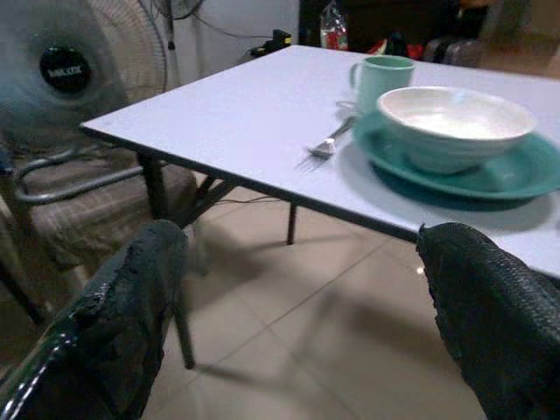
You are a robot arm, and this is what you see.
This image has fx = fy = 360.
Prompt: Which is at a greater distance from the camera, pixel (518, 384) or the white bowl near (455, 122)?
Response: white bowl near (455, 122)

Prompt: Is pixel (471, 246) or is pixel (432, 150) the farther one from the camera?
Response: pixel (432, 150)

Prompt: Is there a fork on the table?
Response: Yes, there is a fork lying on the table.

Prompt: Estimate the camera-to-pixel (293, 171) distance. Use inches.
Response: 15.8

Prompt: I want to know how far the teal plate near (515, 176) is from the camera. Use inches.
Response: 14.5

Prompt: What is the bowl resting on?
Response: The bowl is resting on a green plate.

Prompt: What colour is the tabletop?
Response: White

